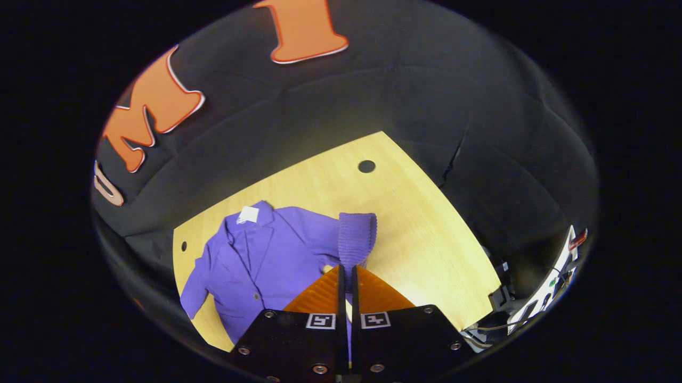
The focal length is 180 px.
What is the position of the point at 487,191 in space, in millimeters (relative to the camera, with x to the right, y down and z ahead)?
(747, -32, 654)

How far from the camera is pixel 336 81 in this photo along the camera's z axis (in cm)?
30.8

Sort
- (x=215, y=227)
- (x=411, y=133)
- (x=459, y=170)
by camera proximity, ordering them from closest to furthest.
(x=215, y=227), (x=411, y=133), (x=459, y=170)

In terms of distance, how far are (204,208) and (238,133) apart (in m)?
0.427

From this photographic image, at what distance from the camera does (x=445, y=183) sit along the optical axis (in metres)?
0.900

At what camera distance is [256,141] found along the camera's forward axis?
0.386 m

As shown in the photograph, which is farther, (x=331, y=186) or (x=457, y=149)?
(x=457, y=149)

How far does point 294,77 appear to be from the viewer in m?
0.261

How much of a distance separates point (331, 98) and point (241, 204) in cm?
48.1

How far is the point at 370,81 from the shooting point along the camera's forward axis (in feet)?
1.093

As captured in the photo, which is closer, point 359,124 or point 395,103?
point 395,103

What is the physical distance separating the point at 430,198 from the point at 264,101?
1.612ft

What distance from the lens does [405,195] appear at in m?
0.446

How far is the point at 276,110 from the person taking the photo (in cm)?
32.6

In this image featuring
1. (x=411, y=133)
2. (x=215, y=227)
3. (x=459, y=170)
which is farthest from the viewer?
(x=459, y=170)

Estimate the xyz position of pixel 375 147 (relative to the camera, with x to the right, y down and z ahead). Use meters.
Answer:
(0.117, -0.196, 0.574)

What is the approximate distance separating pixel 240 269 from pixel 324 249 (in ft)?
0.844

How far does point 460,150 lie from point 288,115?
75.5cm

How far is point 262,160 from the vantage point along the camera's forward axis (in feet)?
1.539

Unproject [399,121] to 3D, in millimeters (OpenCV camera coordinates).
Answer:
(196, -295, 515)

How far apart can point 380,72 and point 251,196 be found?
0.585 metres

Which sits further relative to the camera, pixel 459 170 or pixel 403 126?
pixel 459 170

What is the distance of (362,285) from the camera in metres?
0.107
